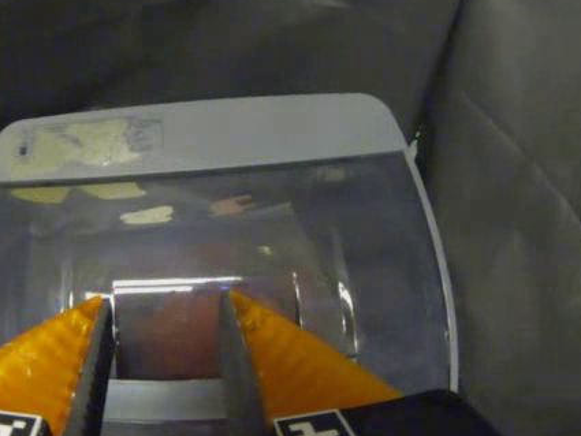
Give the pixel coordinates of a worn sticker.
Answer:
[86, 142]

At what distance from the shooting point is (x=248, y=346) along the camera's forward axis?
0.125m

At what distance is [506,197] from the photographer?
666mm

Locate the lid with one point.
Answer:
(356,274)

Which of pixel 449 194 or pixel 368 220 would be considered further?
pixel 449 194

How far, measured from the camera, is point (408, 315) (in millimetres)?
305

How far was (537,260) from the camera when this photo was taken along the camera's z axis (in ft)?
2.116

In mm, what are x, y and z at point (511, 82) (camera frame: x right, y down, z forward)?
(341, -198, 563)

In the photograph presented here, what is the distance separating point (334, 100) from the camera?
0.356m

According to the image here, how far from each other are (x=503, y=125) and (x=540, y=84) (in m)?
0.105

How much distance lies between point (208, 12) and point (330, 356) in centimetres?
72.9

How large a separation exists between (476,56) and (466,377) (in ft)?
2.450

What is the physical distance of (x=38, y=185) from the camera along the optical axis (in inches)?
11.82

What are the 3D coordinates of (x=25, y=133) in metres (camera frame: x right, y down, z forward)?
(-0.217, -0.074, 0.309)

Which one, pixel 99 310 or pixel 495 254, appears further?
pixel 495 254

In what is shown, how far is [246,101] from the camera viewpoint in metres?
0.348

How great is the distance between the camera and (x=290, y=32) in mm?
731

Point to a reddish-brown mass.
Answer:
[167, 331]

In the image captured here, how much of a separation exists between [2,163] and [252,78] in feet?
2.078

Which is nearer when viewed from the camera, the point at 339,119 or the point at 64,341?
the point at 64,341

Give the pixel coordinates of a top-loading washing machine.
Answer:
(209, 137)
